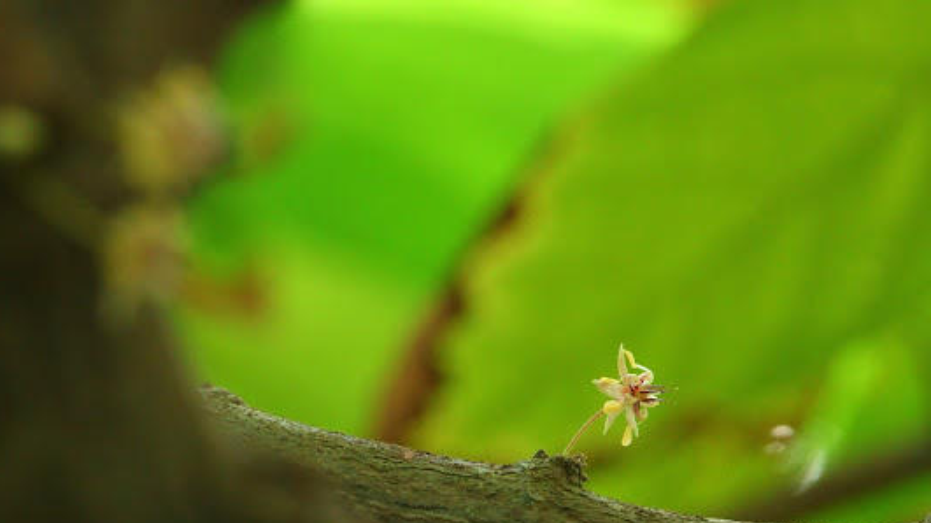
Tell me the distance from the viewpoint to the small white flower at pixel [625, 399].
About 296 millimeters
